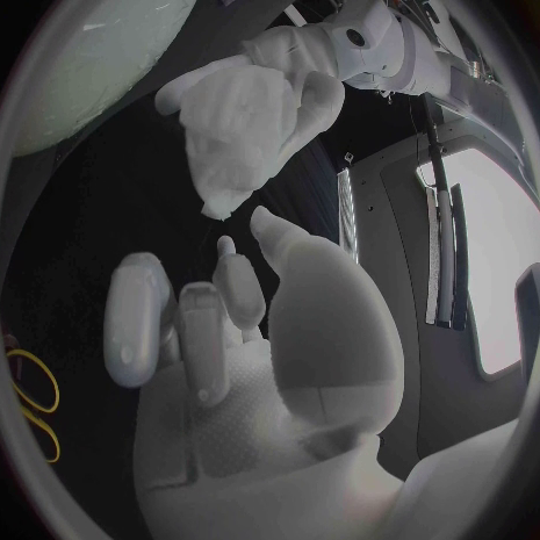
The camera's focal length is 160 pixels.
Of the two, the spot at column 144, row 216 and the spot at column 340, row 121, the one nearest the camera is the spot at column 144, row 216.
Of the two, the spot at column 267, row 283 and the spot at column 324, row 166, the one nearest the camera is the spot at column 267, row 283.
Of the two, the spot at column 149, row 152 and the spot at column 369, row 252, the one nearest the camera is the spot at column 149, row 152.
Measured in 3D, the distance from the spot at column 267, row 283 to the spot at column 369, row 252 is 52.8 inches.
